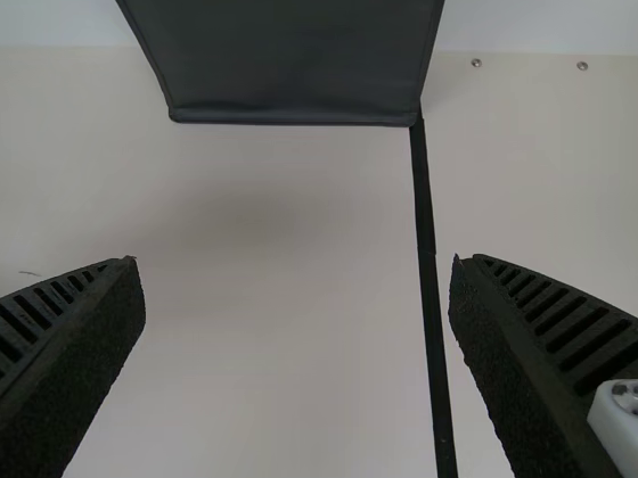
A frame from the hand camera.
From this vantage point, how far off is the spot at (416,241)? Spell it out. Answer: Forty-seven centimetres.
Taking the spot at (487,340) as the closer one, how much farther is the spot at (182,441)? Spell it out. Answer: Thirty centimetres.
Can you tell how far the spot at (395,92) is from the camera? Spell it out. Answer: Fifty centimetres.
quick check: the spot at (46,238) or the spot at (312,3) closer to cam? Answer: The spot at (312,3).
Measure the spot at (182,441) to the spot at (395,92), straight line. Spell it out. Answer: Forty-one centimetres.
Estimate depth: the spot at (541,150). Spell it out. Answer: Fifty-two centimetres.
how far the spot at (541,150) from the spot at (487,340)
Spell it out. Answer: Fifty centimetres.
